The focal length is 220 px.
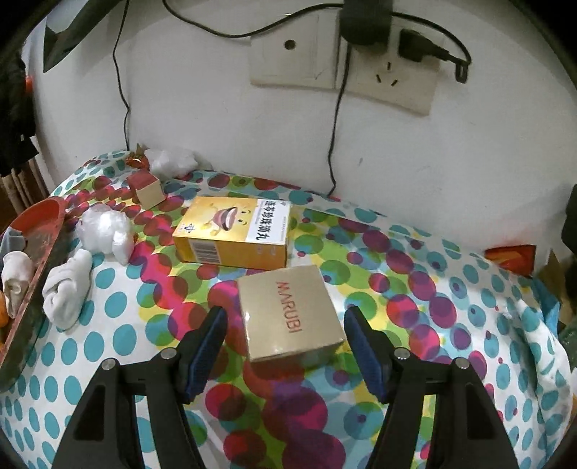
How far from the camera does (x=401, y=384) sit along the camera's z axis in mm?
57

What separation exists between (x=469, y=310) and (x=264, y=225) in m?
0.190

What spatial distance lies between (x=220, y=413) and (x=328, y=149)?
0.760 feet

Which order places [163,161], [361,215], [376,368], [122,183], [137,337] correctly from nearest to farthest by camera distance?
1. [376,368]
2. [137,337]
3. [361,215]
4. [163,161]
5. [122,183]

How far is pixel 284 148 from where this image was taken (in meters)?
0.218

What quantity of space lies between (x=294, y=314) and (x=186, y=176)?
251mm

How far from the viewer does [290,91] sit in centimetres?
17.1

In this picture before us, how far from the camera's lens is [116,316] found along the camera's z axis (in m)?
0.129

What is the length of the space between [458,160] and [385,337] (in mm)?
177

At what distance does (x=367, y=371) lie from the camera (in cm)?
7.8

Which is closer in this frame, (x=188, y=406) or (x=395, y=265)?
(x=188, y=406)

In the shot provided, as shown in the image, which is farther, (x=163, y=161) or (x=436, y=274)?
(x=163, y=161)

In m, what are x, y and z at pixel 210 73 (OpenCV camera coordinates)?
(-0.083, -0.197, 0.180)

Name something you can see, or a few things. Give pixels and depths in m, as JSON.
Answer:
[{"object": "tan box", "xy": [289, 312], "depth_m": 0.097}]

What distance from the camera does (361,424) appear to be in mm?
91

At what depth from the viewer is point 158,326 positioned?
129 mm

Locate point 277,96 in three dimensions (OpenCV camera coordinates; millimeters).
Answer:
(-7, -149, 179)

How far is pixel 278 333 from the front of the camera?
90 mm
